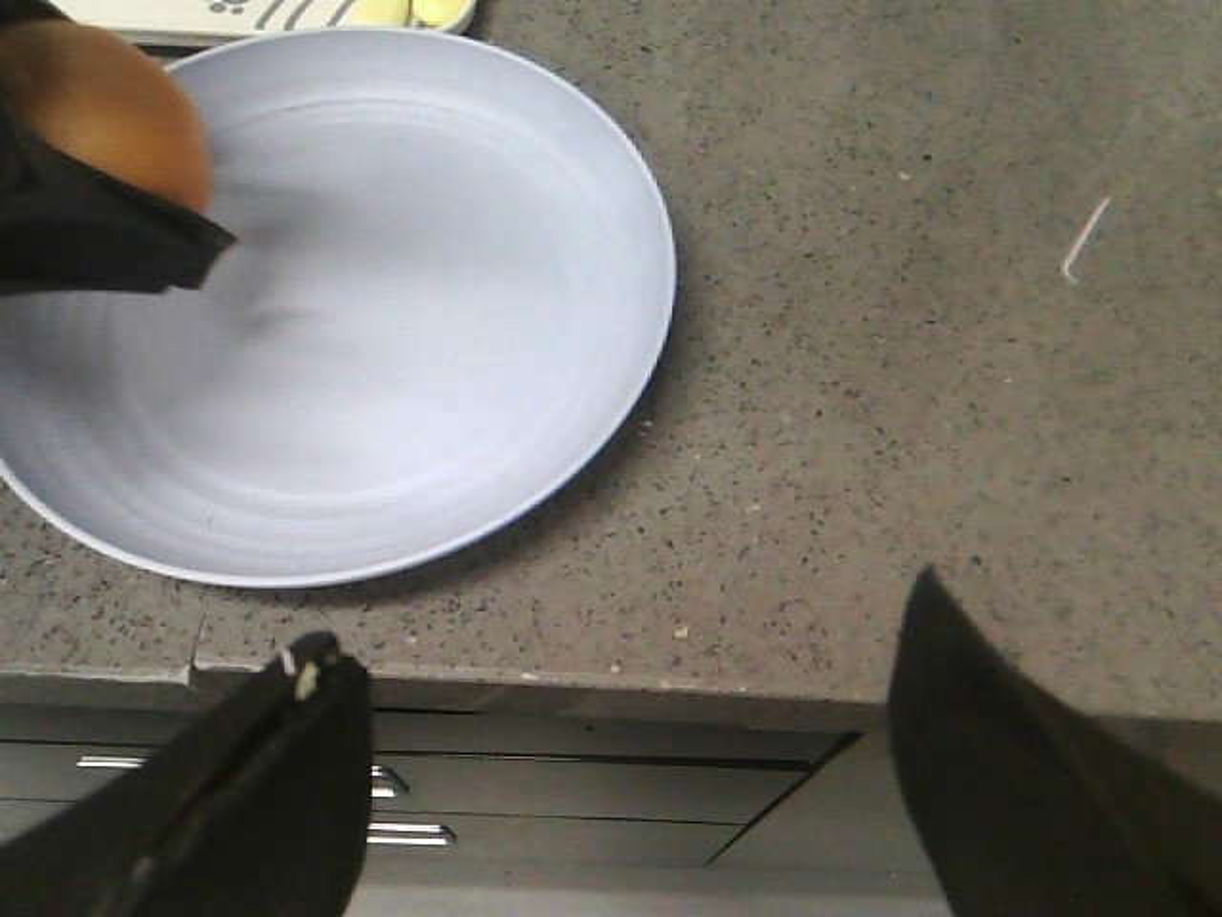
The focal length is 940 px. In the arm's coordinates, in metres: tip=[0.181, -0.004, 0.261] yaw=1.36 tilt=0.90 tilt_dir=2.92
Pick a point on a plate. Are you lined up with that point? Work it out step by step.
Plate: at (430, 325)
Where the gripper would land if lowered vertically: (627, 861)
Error right in the picture ~ -0.064 m
Error up in the picture ~ 0.171 m
Picture right, in the arm's axes = (cos(yaw), sin(yaw)) = (cos(1.36), sin(1.36)) = (0.209, 0.978)
Picture up, in the arm's axes = (-sin(yaw), cos(yaw)) = (-0.978, 0.209)
Move = error right * picture right + error up * picture up = -0.064 * (0.209, 0.978) + 0.171 * (-0.978, 0.209) = (-0.181, -0.027) m
New position = tip + move = (0.181, -0.004) + (-0.181, -0.027) = (0.000, -0.031) m
Distance to move = sqrt((-0.181)**2 + (-0.027)**2) = 0.183 m
Lined up (within 0.02 m)? 0.183 >= 0.02, so no
